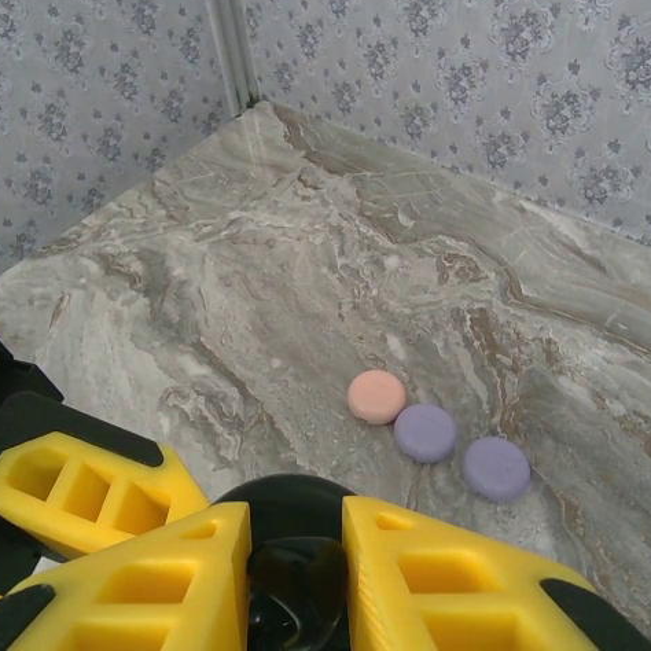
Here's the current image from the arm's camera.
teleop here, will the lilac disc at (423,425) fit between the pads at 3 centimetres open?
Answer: No
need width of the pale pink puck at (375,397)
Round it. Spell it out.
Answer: Five centimetres
